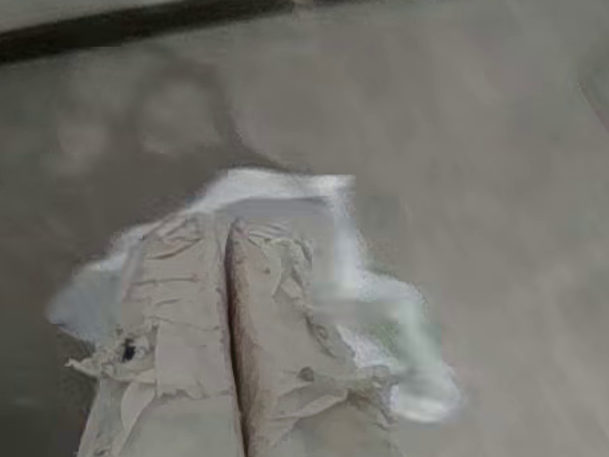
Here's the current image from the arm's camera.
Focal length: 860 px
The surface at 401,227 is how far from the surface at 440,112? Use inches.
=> 3.8 inches
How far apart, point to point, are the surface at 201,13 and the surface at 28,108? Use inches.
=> 6.4 inches
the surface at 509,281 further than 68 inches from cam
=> no
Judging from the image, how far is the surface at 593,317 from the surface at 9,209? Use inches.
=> 18.7 inches
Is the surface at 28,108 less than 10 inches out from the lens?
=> no
